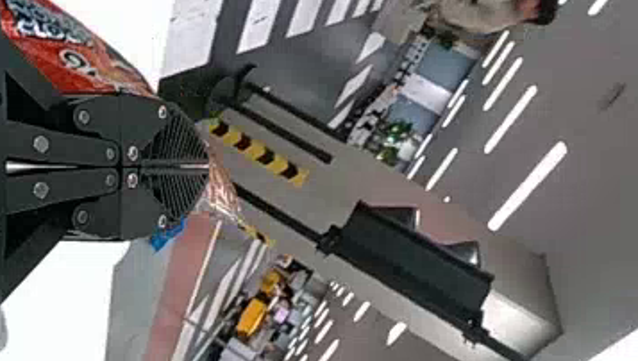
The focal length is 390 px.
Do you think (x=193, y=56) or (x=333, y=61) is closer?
(x=193, y=56)

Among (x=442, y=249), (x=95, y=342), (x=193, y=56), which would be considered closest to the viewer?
(x=95, y=342)

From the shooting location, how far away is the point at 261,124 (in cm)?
253.2

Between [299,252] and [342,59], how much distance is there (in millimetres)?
3466

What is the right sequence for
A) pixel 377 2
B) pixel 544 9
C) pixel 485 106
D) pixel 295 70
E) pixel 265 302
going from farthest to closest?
pixel 265 302
pixel 485 106
pixel 377 2
pixel 295 70
pixel 544 9

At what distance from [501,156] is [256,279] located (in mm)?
6881

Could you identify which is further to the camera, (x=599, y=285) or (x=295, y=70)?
(x=295, y=70)

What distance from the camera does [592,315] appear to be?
2.224m

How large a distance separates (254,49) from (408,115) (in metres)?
13.354

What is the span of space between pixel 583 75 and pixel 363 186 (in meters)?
3.293

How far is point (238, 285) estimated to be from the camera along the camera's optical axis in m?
8.228

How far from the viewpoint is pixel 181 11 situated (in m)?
1.815

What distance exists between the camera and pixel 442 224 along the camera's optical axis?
2834mm

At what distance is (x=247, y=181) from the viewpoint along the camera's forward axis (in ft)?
9.086

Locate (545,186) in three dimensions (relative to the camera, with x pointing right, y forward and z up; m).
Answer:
(2.190, 3.658, -0.061)

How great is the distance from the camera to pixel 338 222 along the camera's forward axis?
2652 millimetres

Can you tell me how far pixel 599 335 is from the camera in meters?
2.098

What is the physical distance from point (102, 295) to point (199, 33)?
1.514 m

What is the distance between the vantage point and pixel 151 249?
3.222 meters

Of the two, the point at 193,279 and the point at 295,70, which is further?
the point at 193,279

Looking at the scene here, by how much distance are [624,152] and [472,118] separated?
6.250 m

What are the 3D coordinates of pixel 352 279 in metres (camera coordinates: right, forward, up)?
(0.245, 2.801, -0.711)

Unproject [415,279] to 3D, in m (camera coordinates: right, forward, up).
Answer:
(0.446, 1.791, -0.458)
